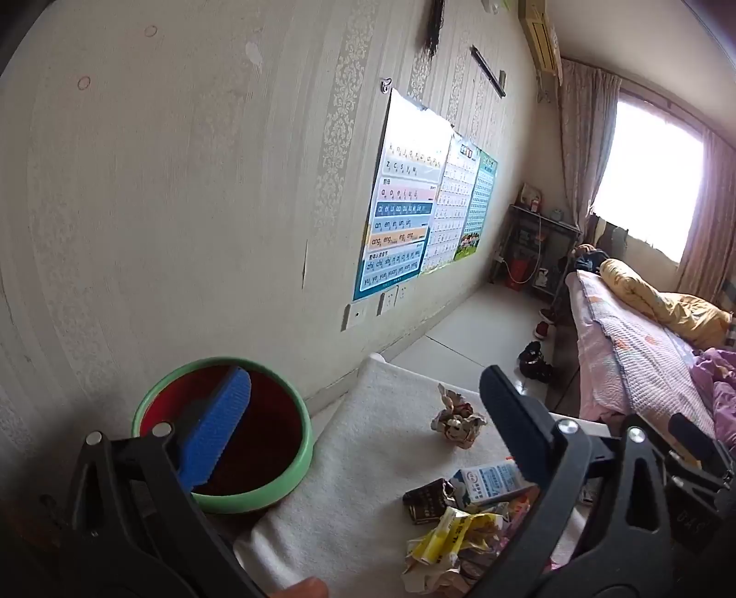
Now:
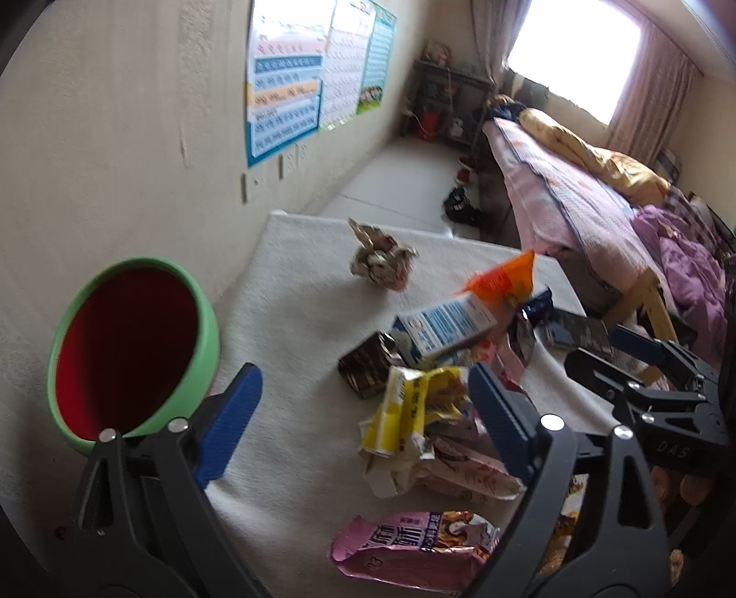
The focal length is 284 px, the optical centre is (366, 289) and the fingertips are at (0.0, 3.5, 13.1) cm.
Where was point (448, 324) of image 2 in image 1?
[497, 480]
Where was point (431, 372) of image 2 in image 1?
[474, 515]
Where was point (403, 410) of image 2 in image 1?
[448, 536]
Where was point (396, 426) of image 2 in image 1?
[440, 546]
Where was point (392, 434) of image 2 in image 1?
[435, 551]
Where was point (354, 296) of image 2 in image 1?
[429, 446]
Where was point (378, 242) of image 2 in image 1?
[458, 407]
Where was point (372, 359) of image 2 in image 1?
[432, 497]
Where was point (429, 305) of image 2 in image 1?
[486, 465]
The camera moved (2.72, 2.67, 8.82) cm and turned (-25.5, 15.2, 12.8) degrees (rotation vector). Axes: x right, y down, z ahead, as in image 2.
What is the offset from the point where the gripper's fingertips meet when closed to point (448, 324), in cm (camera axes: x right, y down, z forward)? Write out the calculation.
Match in image 1: (497, 480)
Lens distortion: too large to triangulate
Estimated depth ≈ 27.9 cm
Right of the camera ≈ 8.4 cm
Down from the camera ≈ 3.6 cm
From the fingertips = (right, down, depth) − fingertips = (8.4, 3.6, 27.9) − (0.0, 3.5, 13.1) = (8.4, 0.1, 14.8) cm
Between the fingers? no
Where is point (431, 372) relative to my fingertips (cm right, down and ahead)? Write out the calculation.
Match in image 1: (474, 515)
Lens distortion: too large to triangulate
Estimated depth ≈ 18.9 cm
Right of the camera ≈ 4.5 cm
Down from the camera ≈ 5.9 cm
From the fingertips = (right, down, depth) − fingertips = (4.5, 5.9, 18.9) − (0.0, 3.5, 13.1) = (4.5, 2.4, 5.8) cm
Between the fingers? no
